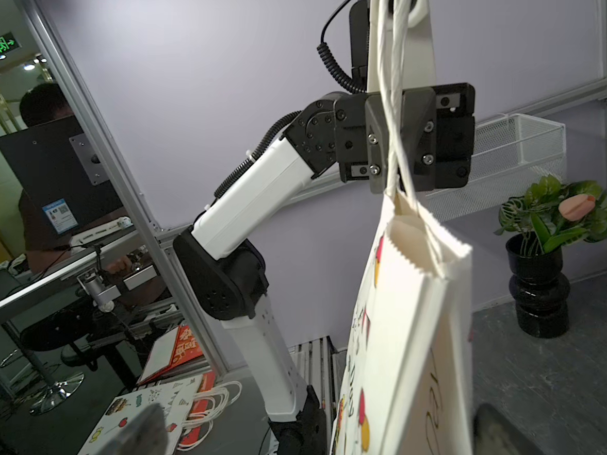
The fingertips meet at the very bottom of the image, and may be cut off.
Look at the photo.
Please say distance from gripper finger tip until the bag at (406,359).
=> About 36 mm straight-line.
